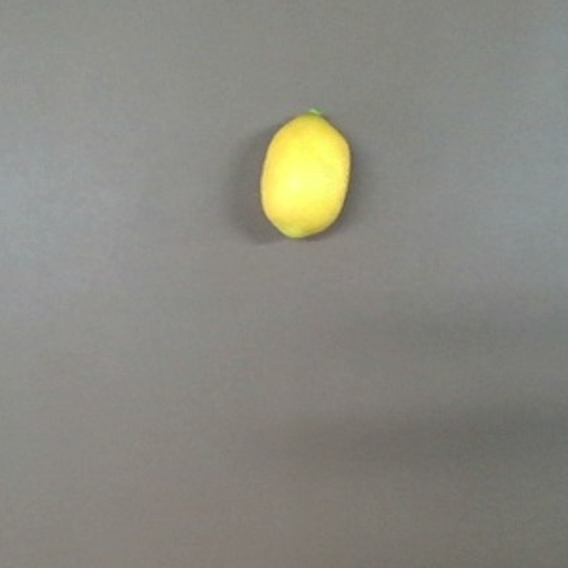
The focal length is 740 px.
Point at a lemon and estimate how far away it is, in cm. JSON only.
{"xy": [302, 183], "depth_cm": 51.0}
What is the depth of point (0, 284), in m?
0.581
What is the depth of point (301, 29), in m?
0.548
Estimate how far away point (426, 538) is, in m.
0.602
